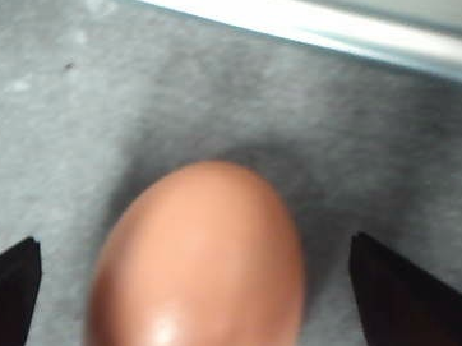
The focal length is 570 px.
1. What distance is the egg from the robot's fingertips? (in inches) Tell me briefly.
The gap between the jaw tips and the egg is about 0.7 inches.
